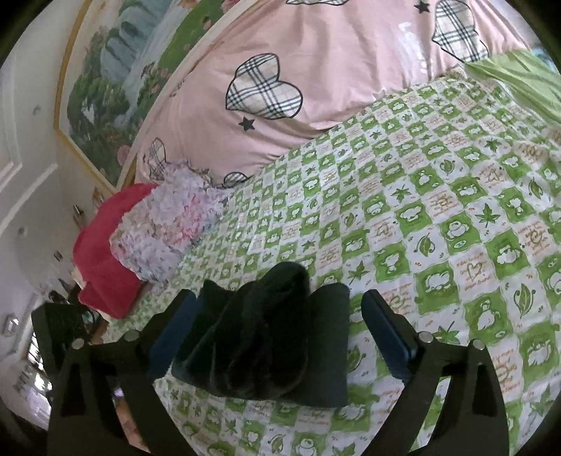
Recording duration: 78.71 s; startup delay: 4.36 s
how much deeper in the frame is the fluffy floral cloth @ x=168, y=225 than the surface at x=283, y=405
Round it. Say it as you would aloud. Forty-five centimetres
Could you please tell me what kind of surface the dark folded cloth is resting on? A bed with a patterned sheet
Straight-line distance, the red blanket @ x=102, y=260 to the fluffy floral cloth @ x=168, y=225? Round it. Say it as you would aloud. Thirty centimetres
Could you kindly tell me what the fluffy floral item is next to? The fluffy floral item is next to a red cloth item.
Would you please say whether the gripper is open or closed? The gripper is open.
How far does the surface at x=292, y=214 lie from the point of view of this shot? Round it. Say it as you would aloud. Forty-two centimetres
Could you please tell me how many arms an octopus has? An octopus has eight arms.
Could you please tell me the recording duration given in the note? 78.71 s
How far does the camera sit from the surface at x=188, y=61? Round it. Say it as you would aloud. Fifty-five centimetres
